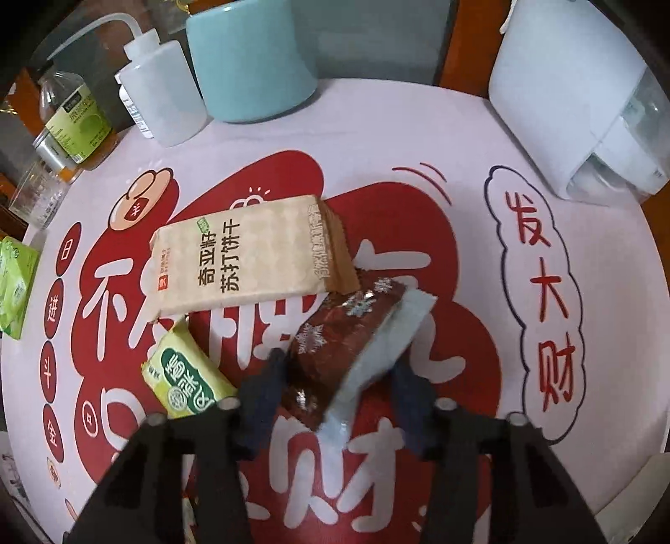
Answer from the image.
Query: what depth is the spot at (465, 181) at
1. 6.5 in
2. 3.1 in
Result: 1
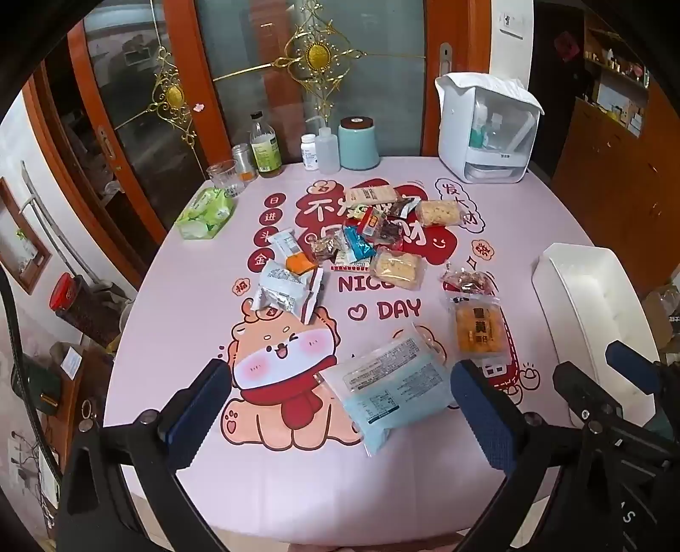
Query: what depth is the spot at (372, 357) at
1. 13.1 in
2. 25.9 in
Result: 1
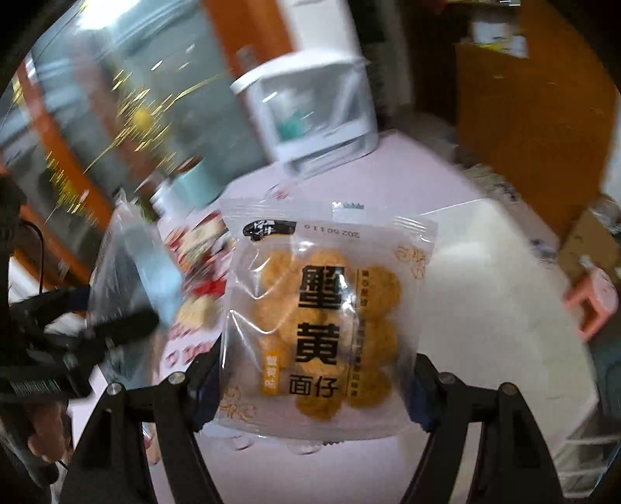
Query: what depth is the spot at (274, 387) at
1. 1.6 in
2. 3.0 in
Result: 2
